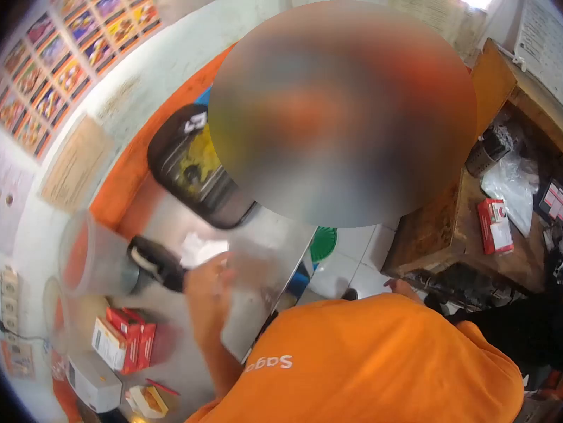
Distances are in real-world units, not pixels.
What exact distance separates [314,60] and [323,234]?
0.739m

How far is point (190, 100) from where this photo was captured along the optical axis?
735 millimetres

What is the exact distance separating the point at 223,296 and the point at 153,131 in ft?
2.225

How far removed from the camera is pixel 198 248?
54.5 centimetres

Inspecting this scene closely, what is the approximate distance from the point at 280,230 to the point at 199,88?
2.201ft

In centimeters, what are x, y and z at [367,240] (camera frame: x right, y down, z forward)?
(54.0, 18.6, 128.6)

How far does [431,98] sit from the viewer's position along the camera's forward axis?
0.633 meters

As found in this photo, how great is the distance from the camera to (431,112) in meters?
0.667

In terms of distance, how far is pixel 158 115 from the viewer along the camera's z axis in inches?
25.27

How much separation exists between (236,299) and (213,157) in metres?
0.426

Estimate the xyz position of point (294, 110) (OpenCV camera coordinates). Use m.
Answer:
(0.038, -0.329, 0.651)

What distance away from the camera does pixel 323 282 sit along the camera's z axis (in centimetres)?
124.2

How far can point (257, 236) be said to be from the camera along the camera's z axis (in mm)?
564

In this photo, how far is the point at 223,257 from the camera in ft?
1.042

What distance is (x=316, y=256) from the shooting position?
0.989 metres

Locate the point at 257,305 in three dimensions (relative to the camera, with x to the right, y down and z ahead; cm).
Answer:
(-6.1, 23.1, 49.8)
